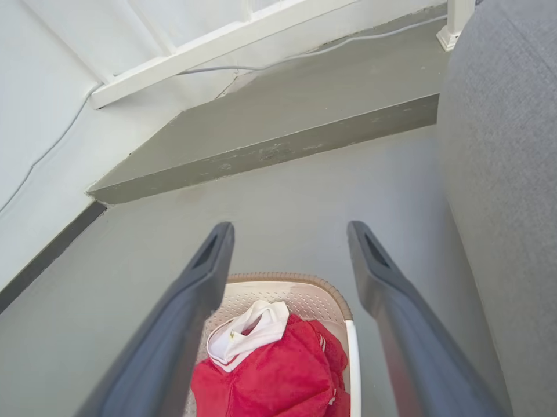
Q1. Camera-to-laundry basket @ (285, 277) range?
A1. 351 millimeters

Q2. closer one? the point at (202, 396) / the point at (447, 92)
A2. the point at (447, 92)

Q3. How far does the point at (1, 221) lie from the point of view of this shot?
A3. 700 millimeters

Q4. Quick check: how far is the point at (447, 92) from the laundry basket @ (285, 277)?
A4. 272 millimeters

